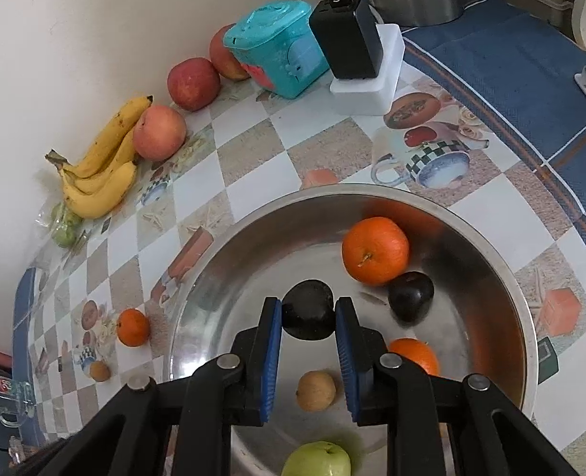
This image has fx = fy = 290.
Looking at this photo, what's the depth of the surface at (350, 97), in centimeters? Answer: Somewhere near 22.3 cm.
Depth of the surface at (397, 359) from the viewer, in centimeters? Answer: Its depth is about 7.9 cm.
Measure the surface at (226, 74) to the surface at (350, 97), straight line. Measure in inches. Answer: It's about 7.8 in.
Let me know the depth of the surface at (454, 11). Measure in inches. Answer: Depth: 9.1 in.
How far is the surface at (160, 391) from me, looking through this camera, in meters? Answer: It's 0.071 m away.
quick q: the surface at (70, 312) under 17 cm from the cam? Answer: No.
